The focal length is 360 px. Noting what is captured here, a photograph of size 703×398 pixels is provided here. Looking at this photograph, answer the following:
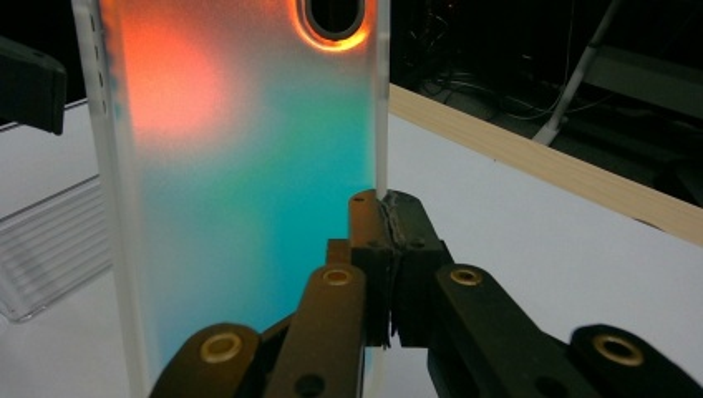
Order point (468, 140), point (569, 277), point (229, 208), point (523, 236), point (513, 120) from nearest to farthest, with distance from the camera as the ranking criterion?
point (229, 208)
point (569, 277)
point (523, 236)
point (468, 140)
point (513, 120)

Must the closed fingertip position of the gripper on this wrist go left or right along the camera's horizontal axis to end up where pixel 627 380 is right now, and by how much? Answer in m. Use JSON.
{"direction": "right", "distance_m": 0.028}

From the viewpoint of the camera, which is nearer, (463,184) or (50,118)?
(50,118)

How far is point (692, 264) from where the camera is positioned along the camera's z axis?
10.89 inches

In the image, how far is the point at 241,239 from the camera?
0.436ft

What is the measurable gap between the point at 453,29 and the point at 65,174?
187.8 cm

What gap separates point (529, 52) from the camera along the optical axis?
64.55 inches

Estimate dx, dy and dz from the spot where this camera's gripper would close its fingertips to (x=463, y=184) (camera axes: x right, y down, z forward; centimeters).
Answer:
(9.5, -1.9, 22.1)

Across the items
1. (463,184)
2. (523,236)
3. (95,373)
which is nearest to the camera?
(95,373)

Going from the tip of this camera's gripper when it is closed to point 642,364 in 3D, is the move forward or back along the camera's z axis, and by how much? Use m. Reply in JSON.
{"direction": "back", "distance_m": 0.062}

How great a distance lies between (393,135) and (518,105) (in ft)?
5.25

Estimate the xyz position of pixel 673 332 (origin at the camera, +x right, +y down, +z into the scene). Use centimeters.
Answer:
(21.3, 8.9, 23.7)

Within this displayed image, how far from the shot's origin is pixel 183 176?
119mm

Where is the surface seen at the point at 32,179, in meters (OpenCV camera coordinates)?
(-0.275, -0.016, 0.309)

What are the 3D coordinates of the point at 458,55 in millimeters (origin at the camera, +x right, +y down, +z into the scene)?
(560, -744, 1871)

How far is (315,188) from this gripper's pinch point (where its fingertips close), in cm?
3.6

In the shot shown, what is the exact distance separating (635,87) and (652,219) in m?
1.32

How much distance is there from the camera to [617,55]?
1.30 metres

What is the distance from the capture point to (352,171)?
0.14 meters

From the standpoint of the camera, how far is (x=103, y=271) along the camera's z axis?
9.83 inches

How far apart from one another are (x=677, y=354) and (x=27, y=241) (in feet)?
1.48

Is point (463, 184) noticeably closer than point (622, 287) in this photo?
No

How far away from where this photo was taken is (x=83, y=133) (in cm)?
35.9

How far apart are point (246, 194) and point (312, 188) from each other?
0.03 m

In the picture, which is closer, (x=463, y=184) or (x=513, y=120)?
(x=463, y=184)

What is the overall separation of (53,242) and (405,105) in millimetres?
389

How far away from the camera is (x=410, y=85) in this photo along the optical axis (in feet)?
5.86
